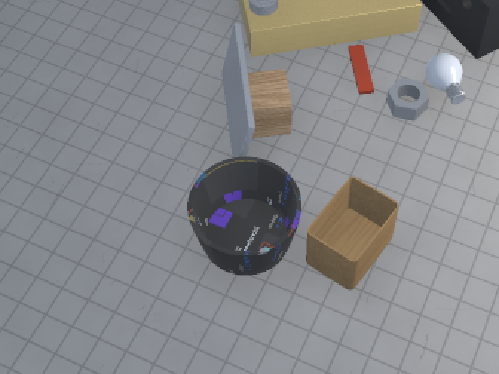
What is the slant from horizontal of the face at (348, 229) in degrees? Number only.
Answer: 0
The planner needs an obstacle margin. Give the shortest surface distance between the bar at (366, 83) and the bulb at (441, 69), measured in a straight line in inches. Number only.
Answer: 2.2
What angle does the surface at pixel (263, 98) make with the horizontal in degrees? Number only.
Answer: 0
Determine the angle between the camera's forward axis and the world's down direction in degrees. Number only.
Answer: 32
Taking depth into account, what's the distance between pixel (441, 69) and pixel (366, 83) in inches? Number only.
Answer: 3.2
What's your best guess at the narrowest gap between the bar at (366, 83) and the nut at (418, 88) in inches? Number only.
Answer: 0.7
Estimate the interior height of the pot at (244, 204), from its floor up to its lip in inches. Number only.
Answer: 2.2
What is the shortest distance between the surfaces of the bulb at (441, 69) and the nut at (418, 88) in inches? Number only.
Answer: 0.4
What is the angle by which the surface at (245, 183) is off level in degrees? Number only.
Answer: 80
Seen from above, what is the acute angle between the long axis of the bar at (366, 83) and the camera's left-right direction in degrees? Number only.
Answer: 83
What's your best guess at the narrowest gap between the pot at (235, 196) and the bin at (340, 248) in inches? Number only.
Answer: 0.4
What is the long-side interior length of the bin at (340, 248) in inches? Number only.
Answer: 2.9
